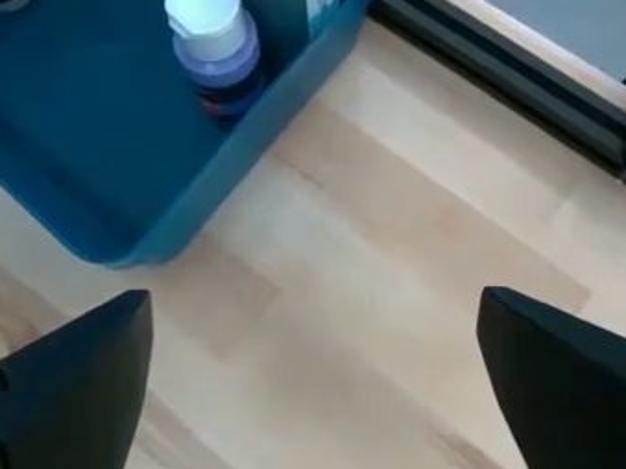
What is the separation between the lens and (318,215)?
0.29m

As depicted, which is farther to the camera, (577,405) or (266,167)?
(266,167)

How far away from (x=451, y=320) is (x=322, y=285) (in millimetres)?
61

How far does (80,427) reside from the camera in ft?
0.25

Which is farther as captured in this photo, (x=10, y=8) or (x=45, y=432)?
(x=10, y=8)

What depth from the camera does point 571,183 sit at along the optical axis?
292 mm

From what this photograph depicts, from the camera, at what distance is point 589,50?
3.922 ft

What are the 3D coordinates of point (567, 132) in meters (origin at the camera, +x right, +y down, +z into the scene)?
(0.120, -0.049, 0.291)

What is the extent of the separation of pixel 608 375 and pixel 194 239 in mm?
236

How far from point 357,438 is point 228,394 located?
61 millimetres

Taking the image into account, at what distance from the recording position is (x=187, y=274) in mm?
288

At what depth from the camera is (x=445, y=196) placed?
0.29 m

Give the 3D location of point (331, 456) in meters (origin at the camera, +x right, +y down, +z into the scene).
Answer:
(0.008, 0.098, 0.269)

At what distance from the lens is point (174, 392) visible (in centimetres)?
27.7

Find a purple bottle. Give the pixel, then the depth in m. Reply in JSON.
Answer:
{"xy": [216, 52], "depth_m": 0.219}

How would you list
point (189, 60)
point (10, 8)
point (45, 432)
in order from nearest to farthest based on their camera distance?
point (45, 432) < point (189, 60) < point (10, 8)

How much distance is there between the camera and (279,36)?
0.25 m

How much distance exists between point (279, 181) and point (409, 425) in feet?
0.42
